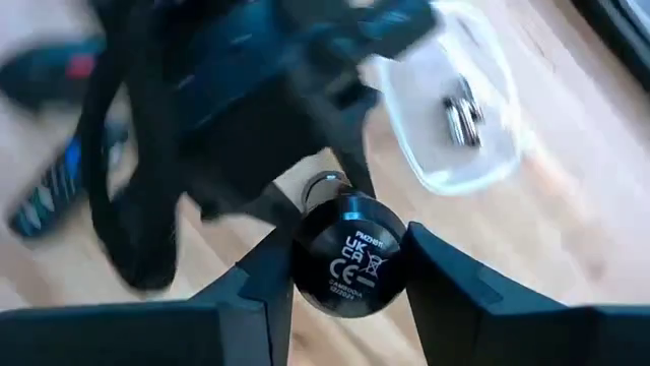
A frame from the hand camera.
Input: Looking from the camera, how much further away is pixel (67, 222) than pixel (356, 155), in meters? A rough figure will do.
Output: 0.15 m.
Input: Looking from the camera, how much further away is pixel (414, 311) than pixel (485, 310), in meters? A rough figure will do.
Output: 0.03 m.
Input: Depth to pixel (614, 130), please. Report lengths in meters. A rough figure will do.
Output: 0.29 m.
